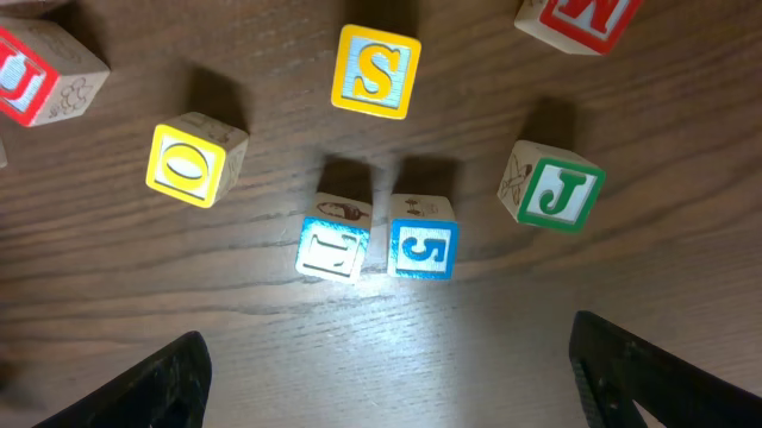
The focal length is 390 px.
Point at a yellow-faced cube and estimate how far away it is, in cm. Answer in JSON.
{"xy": [199, 144], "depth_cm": 15.7}
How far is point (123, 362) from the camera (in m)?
0.25
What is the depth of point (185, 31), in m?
0.17
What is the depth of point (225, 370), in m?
0.25
